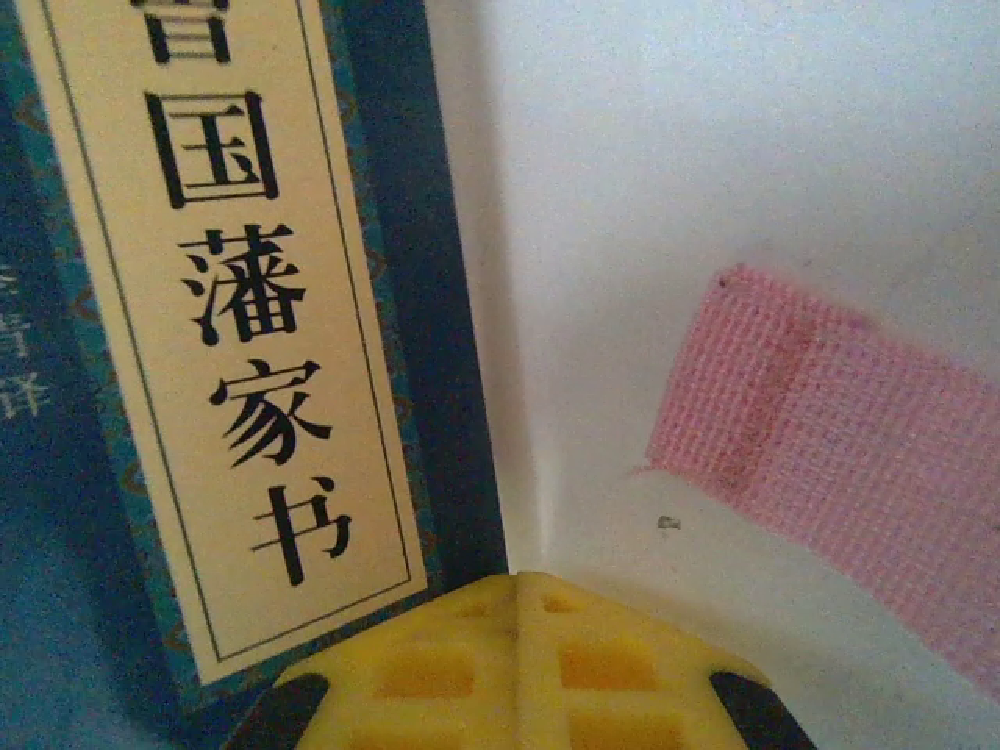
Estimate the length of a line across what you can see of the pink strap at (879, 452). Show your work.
Real span: about 2.5 cm
Opposite edges: (816, 550), (943, 356)
Apparent span = sqrt((943 - 816)^2 + (550 - 356)^2) = 232 px
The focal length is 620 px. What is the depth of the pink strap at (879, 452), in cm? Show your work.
Depth = focal length * real span / apparent span = 620 * 2.5 / 232 = 6.7 cm
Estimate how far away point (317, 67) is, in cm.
7.2
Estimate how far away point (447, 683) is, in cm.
7.1
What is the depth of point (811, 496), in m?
0.069
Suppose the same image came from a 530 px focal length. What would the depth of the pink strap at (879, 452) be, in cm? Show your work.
Depth = focal length * real span / apparent span = 530 * 2.5 / 232 = 5.7 cm
